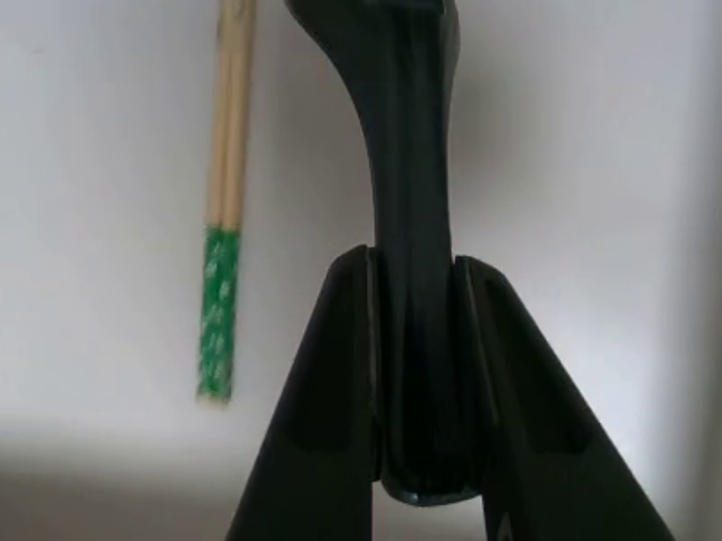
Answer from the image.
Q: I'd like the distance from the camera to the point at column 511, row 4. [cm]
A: 23.4
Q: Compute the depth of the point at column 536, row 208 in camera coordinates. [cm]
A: 23.2
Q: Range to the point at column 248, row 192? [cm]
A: 23.8
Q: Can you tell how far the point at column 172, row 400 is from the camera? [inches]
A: 9.7
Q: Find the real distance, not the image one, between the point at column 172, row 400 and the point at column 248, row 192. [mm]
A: 94
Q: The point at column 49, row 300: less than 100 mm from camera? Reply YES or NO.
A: NO.
